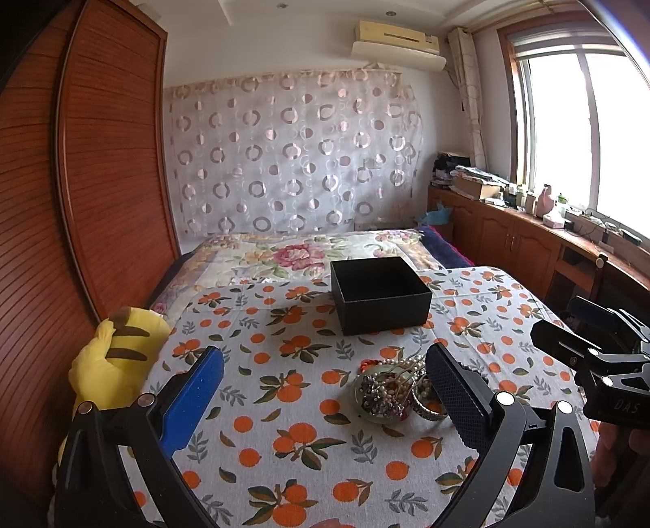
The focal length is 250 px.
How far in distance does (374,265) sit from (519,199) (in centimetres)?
177.7

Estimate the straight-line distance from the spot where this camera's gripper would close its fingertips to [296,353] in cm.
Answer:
19.4

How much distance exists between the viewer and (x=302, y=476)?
16.6 centimetres

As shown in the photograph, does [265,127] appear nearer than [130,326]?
No

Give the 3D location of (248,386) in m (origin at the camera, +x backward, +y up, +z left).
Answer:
(-0.260, -0.128, 0.088)

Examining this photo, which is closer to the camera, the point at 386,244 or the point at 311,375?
the point at 311,375

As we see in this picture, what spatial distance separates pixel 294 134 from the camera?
1848 millimetres

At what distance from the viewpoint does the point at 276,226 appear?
2190 mm

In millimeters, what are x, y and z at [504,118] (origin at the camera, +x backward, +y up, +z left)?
(-1355, 1314, -1498)

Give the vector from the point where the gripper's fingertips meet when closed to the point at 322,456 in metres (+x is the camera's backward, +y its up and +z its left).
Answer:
(-0.055, -0.129, 0.001)

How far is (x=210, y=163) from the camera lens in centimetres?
184.5

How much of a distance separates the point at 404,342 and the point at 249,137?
2.083m

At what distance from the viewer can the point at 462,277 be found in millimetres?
464

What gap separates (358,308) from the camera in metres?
0.316

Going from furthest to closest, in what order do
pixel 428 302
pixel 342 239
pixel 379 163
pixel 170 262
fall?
pixel 379 163
pixel 342 239
pixel 170 262
pixel 428 302

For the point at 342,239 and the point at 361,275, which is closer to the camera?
the point at 361,275

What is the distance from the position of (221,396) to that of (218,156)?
2.122m

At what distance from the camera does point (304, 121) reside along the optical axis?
1.804 m

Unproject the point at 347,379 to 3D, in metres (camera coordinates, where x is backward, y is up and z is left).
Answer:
(-0.269, -0.118, -0.027)

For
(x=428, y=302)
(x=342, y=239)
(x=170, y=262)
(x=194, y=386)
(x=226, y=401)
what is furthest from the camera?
(x=342, y=239)

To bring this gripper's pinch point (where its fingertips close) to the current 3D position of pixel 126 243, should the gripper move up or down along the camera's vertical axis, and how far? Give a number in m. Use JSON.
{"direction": "up", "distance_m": 0.167}

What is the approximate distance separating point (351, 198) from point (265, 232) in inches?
32.88

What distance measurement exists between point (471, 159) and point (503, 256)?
3.409 ft

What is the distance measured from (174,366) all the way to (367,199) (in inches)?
84.64

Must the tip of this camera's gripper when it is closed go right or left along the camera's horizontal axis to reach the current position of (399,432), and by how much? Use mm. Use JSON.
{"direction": "right", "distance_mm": 73}

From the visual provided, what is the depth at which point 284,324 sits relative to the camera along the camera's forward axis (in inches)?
14.31

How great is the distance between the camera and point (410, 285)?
38.5cm
